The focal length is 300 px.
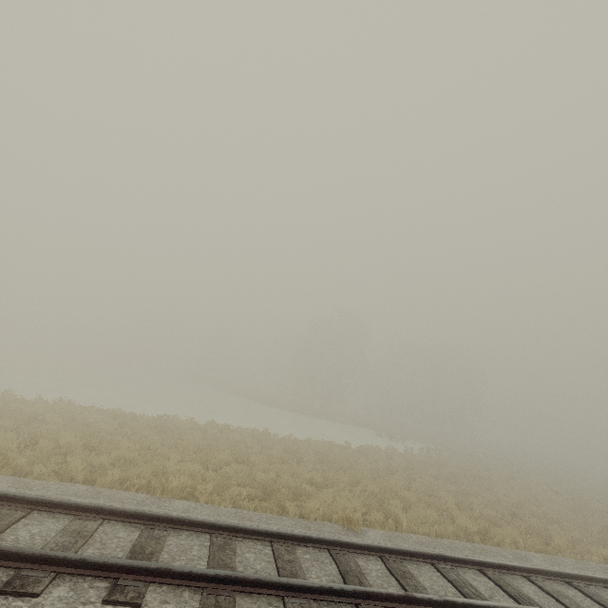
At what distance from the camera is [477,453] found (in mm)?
34719

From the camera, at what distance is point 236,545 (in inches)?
226

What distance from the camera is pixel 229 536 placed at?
5.97 m

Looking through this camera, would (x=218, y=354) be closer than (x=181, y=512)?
No

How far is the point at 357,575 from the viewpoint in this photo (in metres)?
5.65

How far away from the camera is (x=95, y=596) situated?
13.1ft

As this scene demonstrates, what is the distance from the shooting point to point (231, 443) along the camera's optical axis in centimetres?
1553

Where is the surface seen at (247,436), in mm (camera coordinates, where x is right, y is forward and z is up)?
(-3225, 17344, -7561)

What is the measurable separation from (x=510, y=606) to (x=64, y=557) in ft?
24.2

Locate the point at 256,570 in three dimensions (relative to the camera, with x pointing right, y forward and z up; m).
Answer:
(-0.82, 5.22, -4.57)

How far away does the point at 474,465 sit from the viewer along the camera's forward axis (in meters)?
24.5

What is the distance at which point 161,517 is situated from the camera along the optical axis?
584cm

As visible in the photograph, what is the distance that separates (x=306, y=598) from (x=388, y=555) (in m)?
2.74

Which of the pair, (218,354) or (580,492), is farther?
(218,354)

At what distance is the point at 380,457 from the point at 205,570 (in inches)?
668

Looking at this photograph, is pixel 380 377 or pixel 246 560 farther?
pixel 380 377

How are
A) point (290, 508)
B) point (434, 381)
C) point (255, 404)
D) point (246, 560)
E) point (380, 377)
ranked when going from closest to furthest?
point (246, 560)
point (290, 508)
point (255, 404)
point (434, 381)
point (380, 377)

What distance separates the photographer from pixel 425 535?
9367 millimetres

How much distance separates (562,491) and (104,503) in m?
29.2

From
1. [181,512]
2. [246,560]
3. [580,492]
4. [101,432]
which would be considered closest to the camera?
[246,560]
